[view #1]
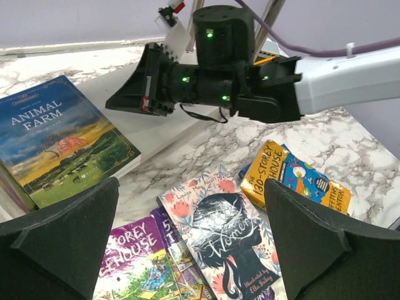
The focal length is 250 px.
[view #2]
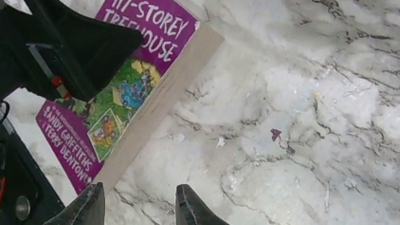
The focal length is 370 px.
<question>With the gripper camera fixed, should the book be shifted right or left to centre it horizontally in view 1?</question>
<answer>right</answer>
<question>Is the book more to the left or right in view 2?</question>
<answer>left</answer>
